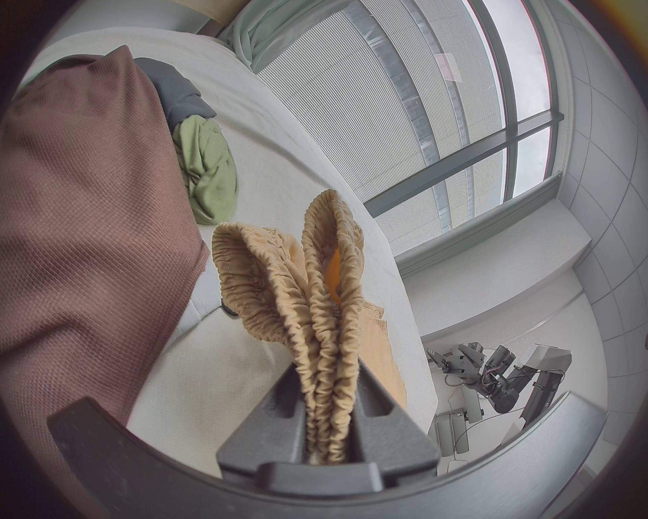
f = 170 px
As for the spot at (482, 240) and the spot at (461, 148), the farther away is the spot at (482, 240).
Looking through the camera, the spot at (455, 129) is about 945mm away.
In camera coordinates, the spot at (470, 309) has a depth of 1540mm.
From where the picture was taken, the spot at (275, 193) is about 293mm away.
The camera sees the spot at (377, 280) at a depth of 619mm.
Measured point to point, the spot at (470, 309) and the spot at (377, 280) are 1765mm apart.
